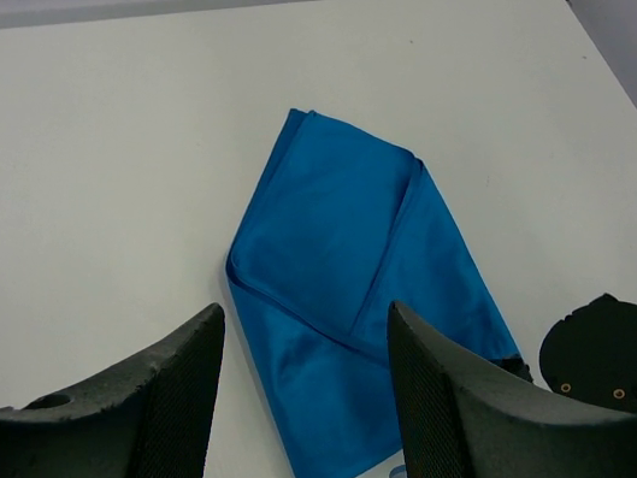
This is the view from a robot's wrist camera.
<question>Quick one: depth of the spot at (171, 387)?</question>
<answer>0.092 meters</answer>
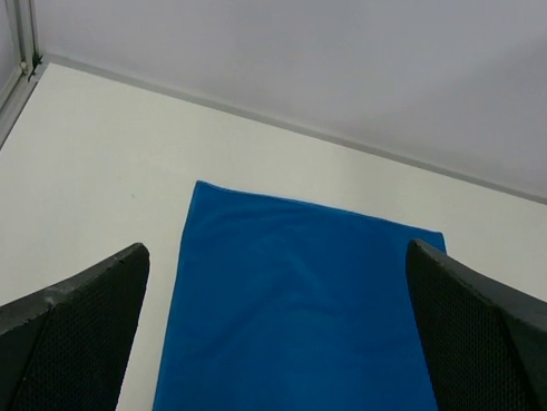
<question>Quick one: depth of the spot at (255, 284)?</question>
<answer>0.657 meters</answer>
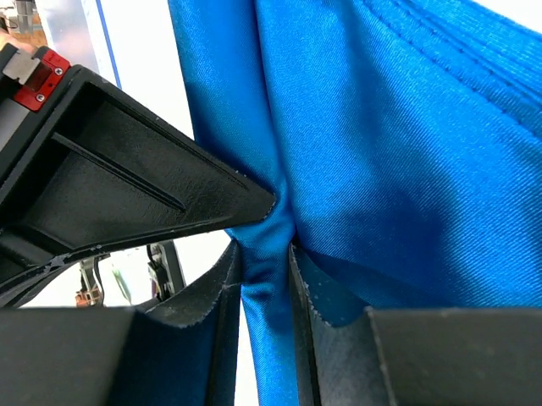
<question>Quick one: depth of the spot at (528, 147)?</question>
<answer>0.069 meters</answer>
